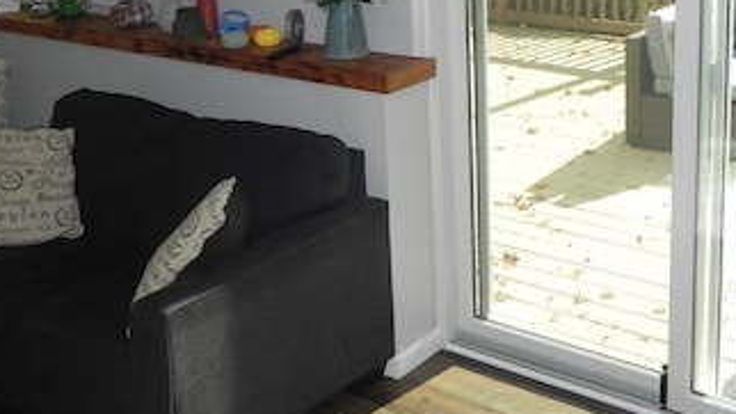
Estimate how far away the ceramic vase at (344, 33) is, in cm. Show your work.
Endpoints: (346, 0), (346, 60)
Actual size: about 19.1 cm
Size in the image = 60 - 0 = 60 px
Focal length: about 1100 px
Distance = focal length * actual size / size in the image = 1100 * 19.1 / 60 = 350.2 cm
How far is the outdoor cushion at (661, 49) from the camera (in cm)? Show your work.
Endpoints: (661, 7), (658, 93)
Actual size: about 24.5 cm
Size in the image = sqrt((661 - 658)^2 + (93 - 7)^2) = 86 px
Distance = focal length * actual size / size in the image = 1100 * 24.5 / 86 = 313.4 cm
